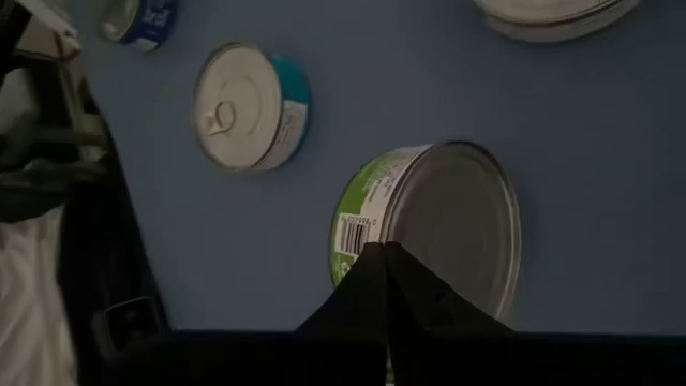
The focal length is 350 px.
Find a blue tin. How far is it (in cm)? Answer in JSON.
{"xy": [139, 20], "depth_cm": 28.4}
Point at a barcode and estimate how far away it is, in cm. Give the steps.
Pixel: (354, 224)
Edges: (351, 253), (355, 217)
Size in pixels = √((355 − 351)² + (253 − 217)²) = 36 px
Real size ≈ 1.2 cm
Depth = focal length × real size ÷ size in pixels = 350 × 1.2 ÷ 36 = 11.7 cm
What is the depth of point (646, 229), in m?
0.15
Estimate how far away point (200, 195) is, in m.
0.30
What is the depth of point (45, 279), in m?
0.60
